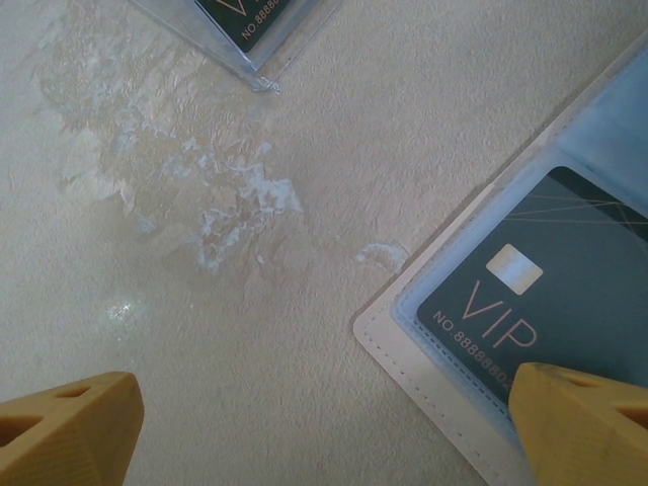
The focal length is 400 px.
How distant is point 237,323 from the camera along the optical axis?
0.421ft

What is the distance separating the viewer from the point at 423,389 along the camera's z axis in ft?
0.35

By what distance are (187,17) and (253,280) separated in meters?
0.12

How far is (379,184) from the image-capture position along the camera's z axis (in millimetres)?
125

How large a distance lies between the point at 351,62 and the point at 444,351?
0.10m

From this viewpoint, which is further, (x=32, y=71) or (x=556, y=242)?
(x=32, y=71)

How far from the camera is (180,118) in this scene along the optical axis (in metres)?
0.15

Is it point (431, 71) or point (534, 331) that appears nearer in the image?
point (534, 331)

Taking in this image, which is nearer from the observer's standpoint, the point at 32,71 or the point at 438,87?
the point at 438,87

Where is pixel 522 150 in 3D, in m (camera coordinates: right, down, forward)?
(0.059, -0.026, 0.114)

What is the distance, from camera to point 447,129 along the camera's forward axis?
122 mm

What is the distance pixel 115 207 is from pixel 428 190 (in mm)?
118

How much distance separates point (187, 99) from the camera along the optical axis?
0.511 feet

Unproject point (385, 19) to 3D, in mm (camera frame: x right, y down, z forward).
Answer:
(23, -78, 138)

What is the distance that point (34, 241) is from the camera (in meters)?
0.16

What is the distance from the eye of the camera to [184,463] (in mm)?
123

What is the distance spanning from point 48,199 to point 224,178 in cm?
8.5
